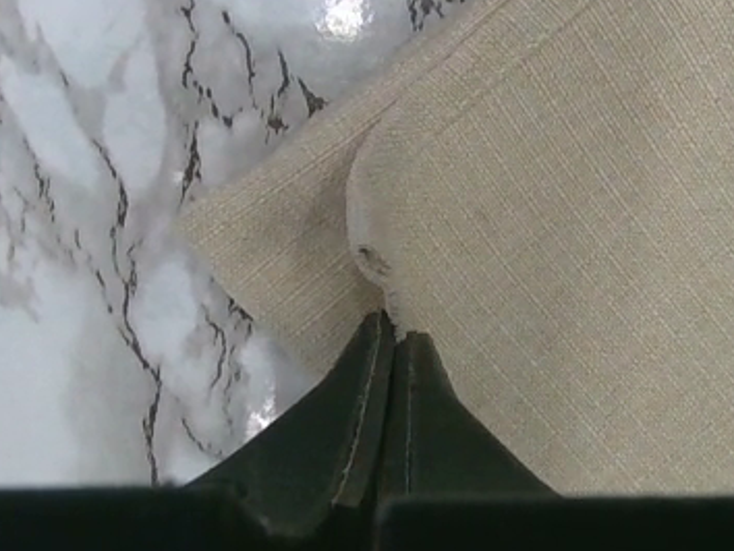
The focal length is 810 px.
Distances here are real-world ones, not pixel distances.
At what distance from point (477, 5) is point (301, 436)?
0.10 metres

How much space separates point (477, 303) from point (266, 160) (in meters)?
0.05

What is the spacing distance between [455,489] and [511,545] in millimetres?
45

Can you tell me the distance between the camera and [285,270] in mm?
163

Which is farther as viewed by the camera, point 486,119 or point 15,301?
point 15,301

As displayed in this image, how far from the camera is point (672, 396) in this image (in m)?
0.17

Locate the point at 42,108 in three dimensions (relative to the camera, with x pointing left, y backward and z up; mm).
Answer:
(65, -167, 34)

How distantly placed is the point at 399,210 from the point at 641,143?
0.05 meters

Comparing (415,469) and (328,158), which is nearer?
(415,469)

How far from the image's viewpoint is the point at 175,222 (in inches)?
6.74

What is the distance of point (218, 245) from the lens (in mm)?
162

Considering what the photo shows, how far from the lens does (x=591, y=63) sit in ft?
0.50

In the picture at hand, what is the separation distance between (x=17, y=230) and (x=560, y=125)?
112 mm

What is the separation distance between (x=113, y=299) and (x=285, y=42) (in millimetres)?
64

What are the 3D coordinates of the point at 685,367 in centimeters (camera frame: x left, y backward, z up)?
(-6.6, -16.5, -1.9)

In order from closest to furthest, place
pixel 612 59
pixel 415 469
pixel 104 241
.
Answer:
1. pixel 415 469
2. pixel 612 59
3. pixel 104 241

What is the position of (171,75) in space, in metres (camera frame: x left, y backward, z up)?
(0.039, -0.165, 0.040)

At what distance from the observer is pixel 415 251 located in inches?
6.29

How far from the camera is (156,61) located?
16.5 centimetres

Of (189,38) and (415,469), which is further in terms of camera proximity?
(189,38)

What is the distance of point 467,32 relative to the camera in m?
0.15

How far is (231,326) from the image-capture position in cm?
17.5

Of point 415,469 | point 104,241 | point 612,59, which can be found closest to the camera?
point 415,469
